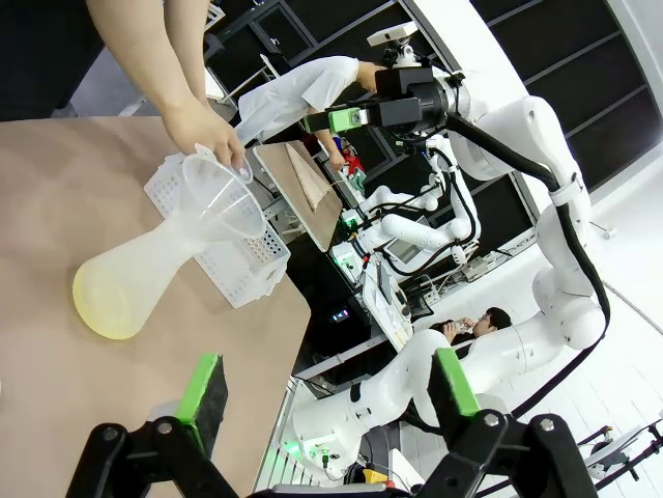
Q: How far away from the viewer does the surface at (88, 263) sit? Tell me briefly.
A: 373 millimetres.
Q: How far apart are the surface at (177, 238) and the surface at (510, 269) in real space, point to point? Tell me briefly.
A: About 4547 millimetres, straight-line.
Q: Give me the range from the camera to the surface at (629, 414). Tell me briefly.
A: Somewhere near 1718 millimetres.
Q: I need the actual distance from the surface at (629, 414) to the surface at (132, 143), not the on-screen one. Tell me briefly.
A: roughly 2858 millimetres
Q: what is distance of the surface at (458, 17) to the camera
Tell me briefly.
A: 3450 millimetres.
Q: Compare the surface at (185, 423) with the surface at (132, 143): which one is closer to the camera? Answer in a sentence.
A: The closer one is the surface at (185, 423).
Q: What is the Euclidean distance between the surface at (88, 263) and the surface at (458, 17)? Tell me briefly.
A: approx 4429 millimetres
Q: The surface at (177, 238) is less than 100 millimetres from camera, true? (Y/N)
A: N
